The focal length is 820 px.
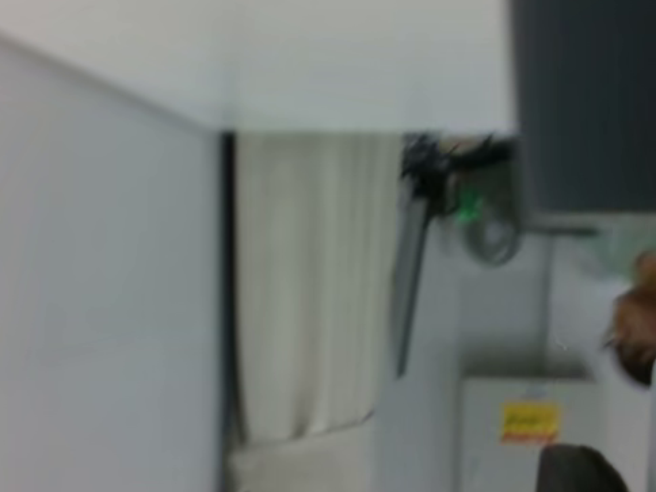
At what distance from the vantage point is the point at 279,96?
0.538 meters

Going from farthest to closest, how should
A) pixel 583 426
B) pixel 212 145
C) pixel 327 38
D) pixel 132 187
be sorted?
pixel 583 426, pixel 212 145, pixel 132 187, pixel 327 38

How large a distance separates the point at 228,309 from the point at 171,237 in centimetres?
18.2

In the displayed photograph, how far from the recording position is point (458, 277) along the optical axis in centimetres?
238.2

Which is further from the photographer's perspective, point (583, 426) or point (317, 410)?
point (583, 426)

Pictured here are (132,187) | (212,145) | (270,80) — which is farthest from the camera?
(212,145)

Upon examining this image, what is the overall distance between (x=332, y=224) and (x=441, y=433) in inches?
65.92

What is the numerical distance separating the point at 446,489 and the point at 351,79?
6.708 ft

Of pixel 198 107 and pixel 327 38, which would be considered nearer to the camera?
pixel 327 38

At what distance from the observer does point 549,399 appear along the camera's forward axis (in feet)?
7.442

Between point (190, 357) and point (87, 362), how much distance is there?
0.199 meters

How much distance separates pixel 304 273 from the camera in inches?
31.87

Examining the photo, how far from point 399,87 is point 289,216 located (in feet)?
1.082

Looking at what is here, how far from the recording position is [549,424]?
226.3 centimetres

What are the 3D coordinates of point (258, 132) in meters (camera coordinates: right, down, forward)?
(-0.066, -0.108, 0.786)

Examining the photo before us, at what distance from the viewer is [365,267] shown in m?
0.830

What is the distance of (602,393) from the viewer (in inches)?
87.83

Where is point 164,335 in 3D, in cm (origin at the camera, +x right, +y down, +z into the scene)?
(-12.9, 7.1, 64.4)

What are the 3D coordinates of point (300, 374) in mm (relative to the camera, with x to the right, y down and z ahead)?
(-28, 129, 821)

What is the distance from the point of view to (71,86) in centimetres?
46.5

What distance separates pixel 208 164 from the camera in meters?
0.715

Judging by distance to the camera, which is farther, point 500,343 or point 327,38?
point 500,343

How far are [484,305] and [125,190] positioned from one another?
1.909 metres
